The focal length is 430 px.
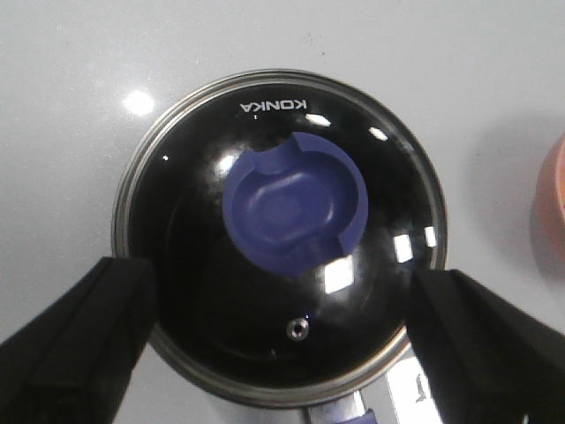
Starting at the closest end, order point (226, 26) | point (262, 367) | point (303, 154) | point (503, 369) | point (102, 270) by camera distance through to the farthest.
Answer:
point (503, 369) → point (102, 270) → point (303, 154) → point (262, 367) → point (226, 26)

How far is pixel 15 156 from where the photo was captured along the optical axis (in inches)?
12.30

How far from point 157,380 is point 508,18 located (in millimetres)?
396

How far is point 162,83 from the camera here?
334mm

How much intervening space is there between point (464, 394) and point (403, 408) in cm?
25.0

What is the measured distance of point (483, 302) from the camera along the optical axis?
0.088 m

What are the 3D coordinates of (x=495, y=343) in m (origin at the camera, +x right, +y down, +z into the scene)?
(0.039, 0.028, 0.080)

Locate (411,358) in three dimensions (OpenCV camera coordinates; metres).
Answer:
(0.088, 0.114, 0.299)

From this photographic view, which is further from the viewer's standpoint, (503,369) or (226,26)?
(226,26)

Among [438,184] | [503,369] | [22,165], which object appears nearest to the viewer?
[503,369]

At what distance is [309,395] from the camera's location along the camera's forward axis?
0.691 ft

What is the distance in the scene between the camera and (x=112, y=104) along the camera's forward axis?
32.7 cm

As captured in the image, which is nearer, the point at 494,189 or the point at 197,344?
the point at 197,344

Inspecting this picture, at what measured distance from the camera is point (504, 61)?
0.362 metres

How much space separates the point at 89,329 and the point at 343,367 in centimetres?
15.8

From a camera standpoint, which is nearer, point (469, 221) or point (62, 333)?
point (62, 333)

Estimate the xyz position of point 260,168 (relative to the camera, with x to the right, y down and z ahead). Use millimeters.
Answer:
(-10, -10, 184)

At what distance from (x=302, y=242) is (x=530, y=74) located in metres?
0.293

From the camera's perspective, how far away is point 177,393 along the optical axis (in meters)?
0.285

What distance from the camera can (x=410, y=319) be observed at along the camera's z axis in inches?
4.05

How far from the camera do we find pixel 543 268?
0.321 meters

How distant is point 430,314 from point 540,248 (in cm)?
28.4

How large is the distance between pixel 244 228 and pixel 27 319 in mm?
204
